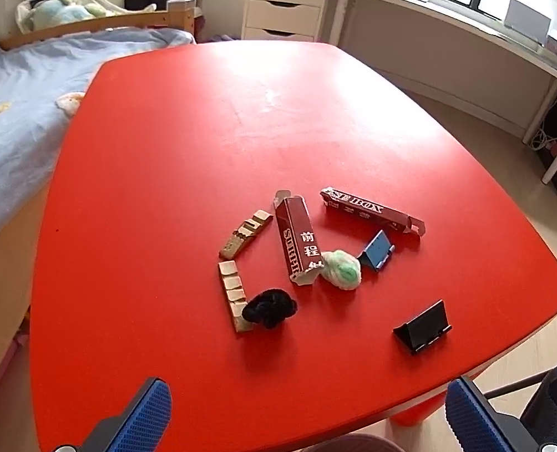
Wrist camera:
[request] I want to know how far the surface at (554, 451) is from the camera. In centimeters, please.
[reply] around 4.8 centimeters
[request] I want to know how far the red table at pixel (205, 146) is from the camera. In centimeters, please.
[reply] around 36.1 centimeters
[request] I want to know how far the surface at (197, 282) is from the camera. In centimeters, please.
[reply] around 23.8 centimeters
